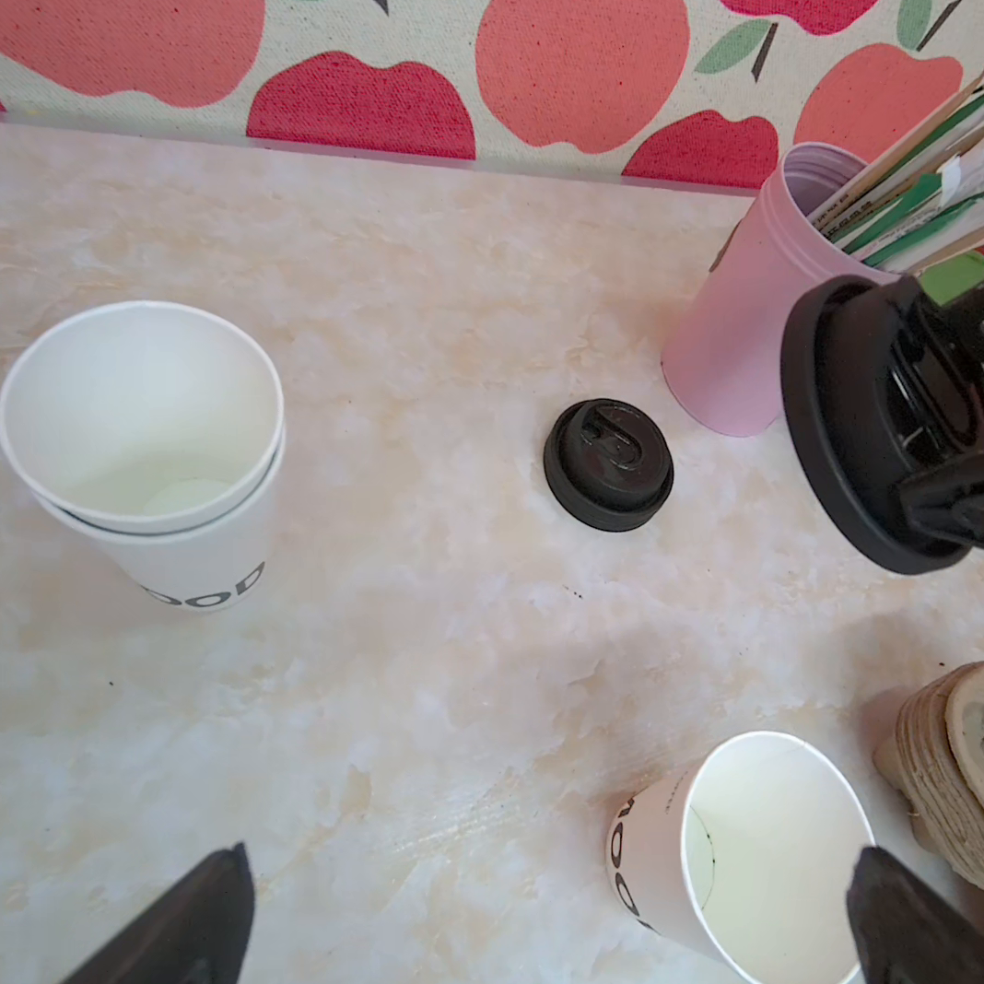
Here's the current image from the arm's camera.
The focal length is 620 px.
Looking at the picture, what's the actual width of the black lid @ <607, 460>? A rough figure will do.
9 cm
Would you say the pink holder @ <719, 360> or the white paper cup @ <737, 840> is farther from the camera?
the pink holder
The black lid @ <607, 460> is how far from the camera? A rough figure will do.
40 cm
